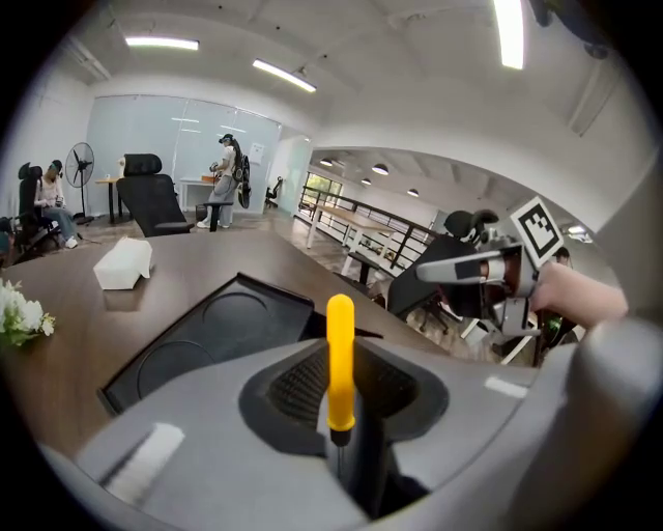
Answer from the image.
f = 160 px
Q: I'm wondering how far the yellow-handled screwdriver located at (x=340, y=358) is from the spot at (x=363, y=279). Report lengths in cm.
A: Measured point to point, the spot at (x=363, y=279) and the yellow-handled screwdriver located at (x=340, y=358) are 105.7 centimetres apart.
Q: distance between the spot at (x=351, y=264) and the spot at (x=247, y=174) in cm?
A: The actual distance between the spot at (x=351, y=264) and the spot at (x=247, y=174) is close to 231.0 centimetres.
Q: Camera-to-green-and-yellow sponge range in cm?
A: I can't find the green-and-yellow sponge in this picture.
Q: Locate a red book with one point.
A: I can't see the red book here.
